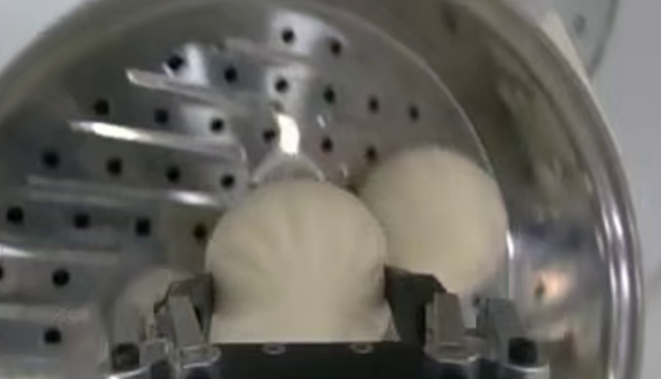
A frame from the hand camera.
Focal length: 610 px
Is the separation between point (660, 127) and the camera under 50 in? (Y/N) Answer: Y
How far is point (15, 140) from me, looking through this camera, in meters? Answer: 0.219 m
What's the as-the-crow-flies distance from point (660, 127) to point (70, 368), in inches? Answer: 23.7 in
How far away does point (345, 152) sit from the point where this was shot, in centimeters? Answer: 29.0 cm
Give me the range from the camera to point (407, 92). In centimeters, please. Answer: 29.5 cm
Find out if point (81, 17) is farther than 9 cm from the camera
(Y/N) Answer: Y
